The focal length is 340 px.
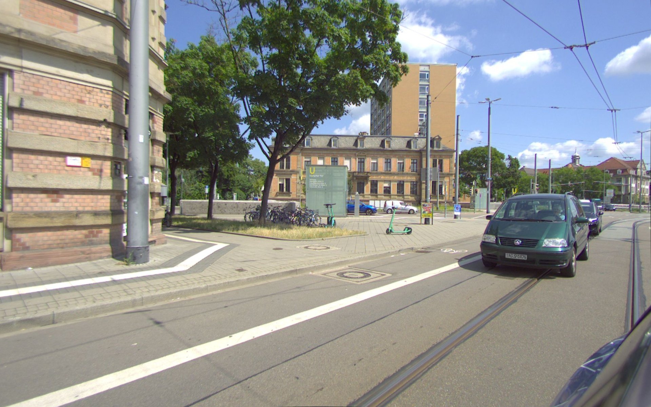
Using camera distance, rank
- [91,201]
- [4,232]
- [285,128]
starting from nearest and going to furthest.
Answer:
[4,232] < [91,201] < [285,128]

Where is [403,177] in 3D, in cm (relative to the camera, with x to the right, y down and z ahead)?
(1593, -417, 6524)

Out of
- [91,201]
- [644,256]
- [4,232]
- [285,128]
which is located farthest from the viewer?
[285,128]

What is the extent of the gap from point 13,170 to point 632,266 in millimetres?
13196

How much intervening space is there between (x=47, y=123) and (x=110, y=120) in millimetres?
1031

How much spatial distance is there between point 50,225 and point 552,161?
86.1 meters

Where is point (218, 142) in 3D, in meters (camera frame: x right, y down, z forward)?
(-5.32, -2.84, 17.48)

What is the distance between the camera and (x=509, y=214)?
9.14 m

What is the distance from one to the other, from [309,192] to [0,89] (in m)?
22.5

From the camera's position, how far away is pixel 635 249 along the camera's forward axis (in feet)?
36.2

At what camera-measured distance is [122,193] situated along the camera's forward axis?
23.8ft

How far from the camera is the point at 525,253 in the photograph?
6858mm

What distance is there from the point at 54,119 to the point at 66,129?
25 cm

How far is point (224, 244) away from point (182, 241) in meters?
1.66

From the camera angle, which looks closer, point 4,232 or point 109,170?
point 4,232

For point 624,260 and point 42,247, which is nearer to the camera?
point 42,247

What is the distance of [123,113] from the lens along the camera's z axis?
23.8 ft

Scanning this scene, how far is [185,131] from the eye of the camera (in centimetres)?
2272

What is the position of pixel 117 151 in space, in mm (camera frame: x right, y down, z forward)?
(-4309, -977, 7127)

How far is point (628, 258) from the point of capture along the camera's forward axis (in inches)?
360

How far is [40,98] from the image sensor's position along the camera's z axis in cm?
614

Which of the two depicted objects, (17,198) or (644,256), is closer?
(17,198)

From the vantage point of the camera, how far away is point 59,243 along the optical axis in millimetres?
6410
